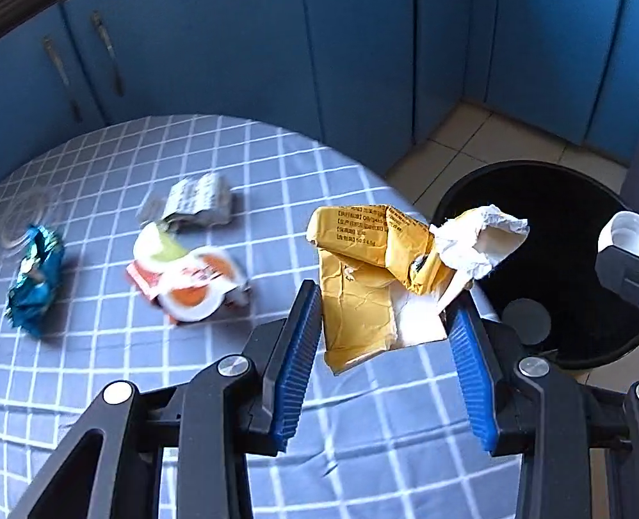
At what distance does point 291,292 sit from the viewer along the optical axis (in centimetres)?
21.9

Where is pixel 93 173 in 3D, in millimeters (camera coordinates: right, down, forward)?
(-211, -69, 316)

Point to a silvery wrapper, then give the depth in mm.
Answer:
(196,202), 248 mm

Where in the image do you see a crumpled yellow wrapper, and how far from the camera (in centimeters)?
(356, 295), 11.4 centimeters

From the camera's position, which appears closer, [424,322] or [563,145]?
[424,322]

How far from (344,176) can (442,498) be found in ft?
0.68

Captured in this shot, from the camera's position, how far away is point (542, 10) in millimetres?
831

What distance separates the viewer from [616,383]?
2.140ft

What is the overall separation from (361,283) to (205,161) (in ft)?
0.74

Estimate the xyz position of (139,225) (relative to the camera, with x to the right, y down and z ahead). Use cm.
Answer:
(-13.3, -2.0, 26.8)

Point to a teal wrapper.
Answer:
[36, 279]

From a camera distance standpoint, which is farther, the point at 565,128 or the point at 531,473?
the point at 565,128

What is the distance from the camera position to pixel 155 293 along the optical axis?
0.612 feet

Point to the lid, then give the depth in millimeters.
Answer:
(635, 240), 146 millimeters

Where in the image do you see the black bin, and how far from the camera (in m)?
(552, 199), 0.364 m

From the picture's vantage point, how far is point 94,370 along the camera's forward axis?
20.4 cm

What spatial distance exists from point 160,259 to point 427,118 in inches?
42.70

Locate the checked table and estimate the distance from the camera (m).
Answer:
(372, 461), 0.161 m

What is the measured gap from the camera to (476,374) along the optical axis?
0.08 m

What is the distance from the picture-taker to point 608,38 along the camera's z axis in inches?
29.16

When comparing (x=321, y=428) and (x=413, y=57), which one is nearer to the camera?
(x=321, y=428)

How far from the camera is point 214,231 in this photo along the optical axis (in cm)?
25.5

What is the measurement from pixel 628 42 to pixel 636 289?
1.10 metres
